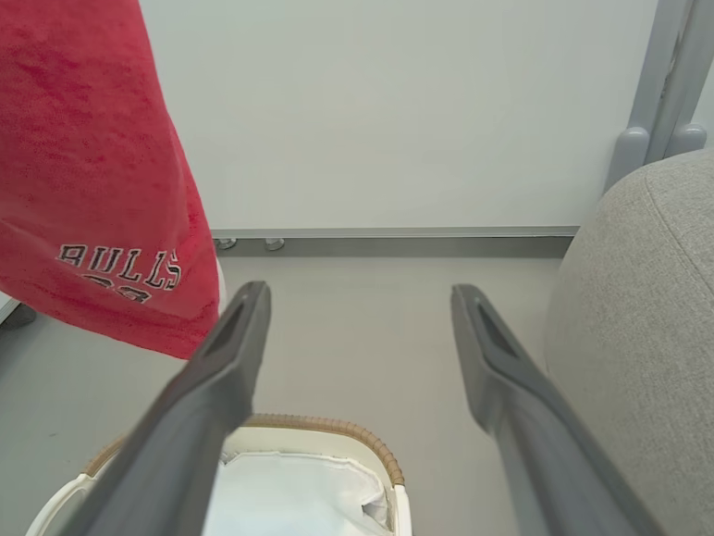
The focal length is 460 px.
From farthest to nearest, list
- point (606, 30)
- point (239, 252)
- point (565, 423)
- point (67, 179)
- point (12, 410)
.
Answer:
point (239, 252) > point (12, 410) > point (606, 30) > point (67, 179) > point (565, 423)

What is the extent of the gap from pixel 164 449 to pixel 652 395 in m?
0.287

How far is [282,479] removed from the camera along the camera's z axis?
465mm

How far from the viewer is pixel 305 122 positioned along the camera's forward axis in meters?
0.696

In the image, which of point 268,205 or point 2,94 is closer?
point 2,94

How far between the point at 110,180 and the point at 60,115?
0.026 metres

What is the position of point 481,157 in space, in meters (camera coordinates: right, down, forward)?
(0.183, -0.163, 0.691)

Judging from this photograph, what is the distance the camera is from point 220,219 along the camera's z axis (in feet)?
2.752

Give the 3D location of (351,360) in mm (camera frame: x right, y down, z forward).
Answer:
(-8, 141, 698)

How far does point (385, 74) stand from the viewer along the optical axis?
634mm

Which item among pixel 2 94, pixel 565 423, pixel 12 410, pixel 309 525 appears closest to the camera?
pixel 565 423

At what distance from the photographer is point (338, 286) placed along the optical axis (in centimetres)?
83.6

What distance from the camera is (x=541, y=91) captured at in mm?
618

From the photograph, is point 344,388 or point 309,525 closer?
point 309,525

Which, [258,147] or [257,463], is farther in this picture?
[258,147]

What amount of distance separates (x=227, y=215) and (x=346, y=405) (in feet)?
1.365

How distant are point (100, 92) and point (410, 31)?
0.526 m

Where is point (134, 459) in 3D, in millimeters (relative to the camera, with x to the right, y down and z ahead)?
(-33, 28, 64)

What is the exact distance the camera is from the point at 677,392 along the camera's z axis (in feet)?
0.813

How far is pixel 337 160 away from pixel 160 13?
0.311 meters

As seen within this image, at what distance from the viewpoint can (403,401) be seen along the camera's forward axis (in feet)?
2.067

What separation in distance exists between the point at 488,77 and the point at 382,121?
0.506ft

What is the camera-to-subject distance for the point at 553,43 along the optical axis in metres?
0.580
